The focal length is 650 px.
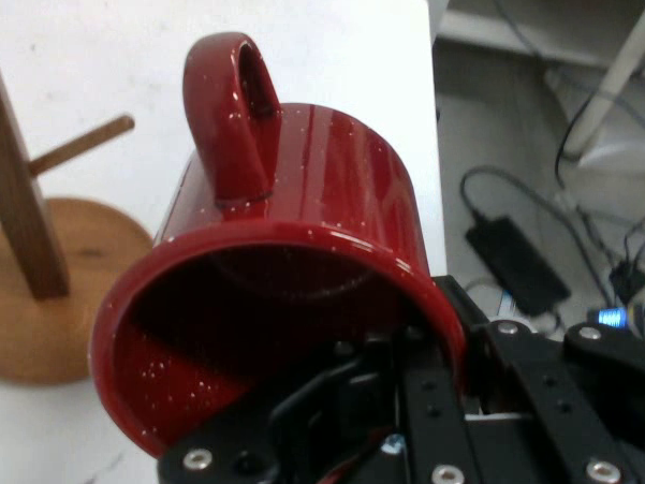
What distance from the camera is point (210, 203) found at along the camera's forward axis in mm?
148

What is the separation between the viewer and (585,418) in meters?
0.106

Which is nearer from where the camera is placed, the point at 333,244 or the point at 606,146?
the point at 333,244

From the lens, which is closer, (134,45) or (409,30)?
(134,45)

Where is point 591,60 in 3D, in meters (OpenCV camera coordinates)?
(0.548, -0.370, 1.328)

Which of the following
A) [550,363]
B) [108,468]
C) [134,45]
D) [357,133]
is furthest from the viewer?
[134,45]

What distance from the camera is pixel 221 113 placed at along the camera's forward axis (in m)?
0.138

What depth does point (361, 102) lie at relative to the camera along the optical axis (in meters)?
0.617

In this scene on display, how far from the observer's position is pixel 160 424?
17.9cm

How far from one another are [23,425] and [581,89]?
1.347 meters

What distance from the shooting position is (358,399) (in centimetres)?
14.5

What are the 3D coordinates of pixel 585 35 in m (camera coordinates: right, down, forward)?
(0.547, -0.430, 1.359)

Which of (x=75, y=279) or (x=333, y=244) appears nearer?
(x=333, y=244)

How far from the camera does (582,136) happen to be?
1358 millimetres

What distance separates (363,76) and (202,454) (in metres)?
0.567

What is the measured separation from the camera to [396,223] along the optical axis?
16.0 centimetres

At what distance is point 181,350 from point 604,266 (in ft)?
4.107

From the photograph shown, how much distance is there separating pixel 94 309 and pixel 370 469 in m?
0.381

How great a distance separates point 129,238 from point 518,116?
1.208 metres

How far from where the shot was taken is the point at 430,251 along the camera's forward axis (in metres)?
0.531

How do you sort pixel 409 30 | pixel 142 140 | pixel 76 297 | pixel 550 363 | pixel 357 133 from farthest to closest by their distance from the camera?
pixel 409 30
pixel 142 140
pixel 76 297
pixel 357 133
pixel 550 363

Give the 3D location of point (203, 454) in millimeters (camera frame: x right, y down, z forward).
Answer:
(-20, 36, 111)

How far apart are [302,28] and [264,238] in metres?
0.572
